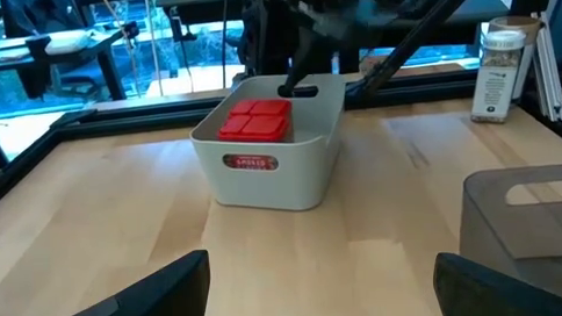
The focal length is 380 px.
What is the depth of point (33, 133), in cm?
284.6
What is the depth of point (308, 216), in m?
0.377
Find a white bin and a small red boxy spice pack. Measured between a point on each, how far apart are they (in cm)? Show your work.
White bin: pixel (287, 187), depth ≈ 36.9 cm
Small red boxy spice pack: pixel (258, 122), depth ≈ 37.0 cm
Offset across the image ≈ 7.0 cm
Depth offset = 37.0 - 36.9 = 0.1 cm
Straight-line distance = √(offset across the image² + depth offset²) = √(7.0² + 0.1²) = 7.0 cm
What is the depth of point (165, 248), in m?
0.363
